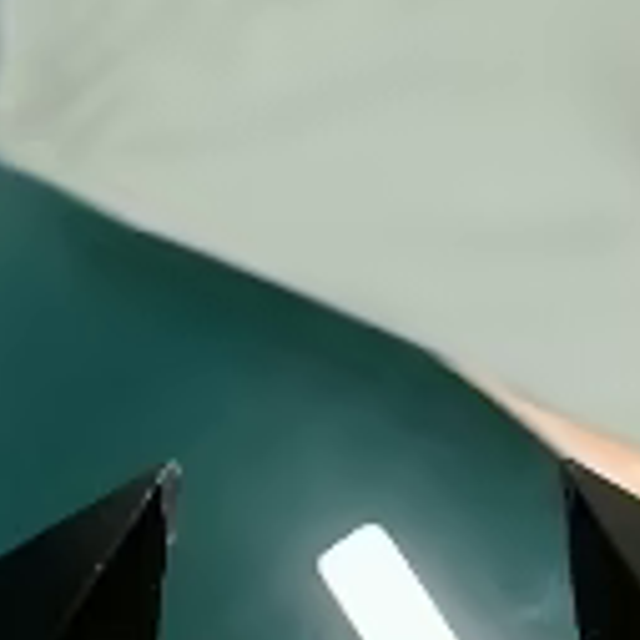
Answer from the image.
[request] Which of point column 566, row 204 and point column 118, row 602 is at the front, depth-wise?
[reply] point column 118, row 602
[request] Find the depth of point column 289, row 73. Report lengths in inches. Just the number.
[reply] 14.8
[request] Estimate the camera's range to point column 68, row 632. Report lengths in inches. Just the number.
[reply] 4.9
